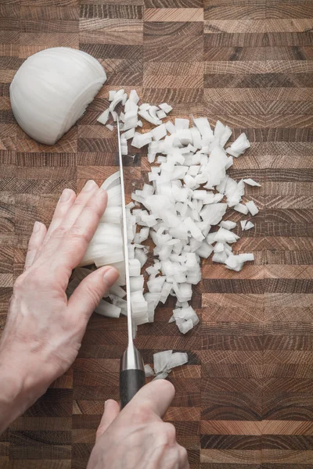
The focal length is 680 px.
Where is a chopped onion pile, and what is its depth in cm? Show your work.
Location: (170, 211)
Opposite edges: (156, 370), (184, 119)
Size in pixels = sqrt((184 - 156)**2 + (370 - 119)**2) = 253 px
Physical size ~ 23.3 cm
Distance = focal length * physical size / size in pixels = 680 * 23.3 / 253 = 62.6 cm
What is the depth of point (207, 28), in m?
0.632
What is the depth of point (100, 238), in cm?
60.7
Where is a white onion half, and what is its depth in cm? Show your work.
Location: (54, 91)
Opposite edges: (22, 128), (87, 54)
Size in pixels = sqrt((87 - 22)**2 + (128 - 54)**2) = 98 px
Physical size ~ 8.9 cm
Distance = focal length * physical size / size in pixels = 680 * 8.9 / 98 = 61.8 cm
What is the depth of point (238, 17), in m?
0.631
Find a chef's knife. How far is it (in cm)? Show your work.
Location: (131, 352)
Opposite edges: (117, 117), (124, 406)
Size in pixels = sqrt((124 - 117)**2 + (406 - 117)**2) = 289 px
Physical size ~ 22.3 cm
Distance = focal length * physical size / size in pixels = 680 * 22.3 / 289 = 52.5 cm
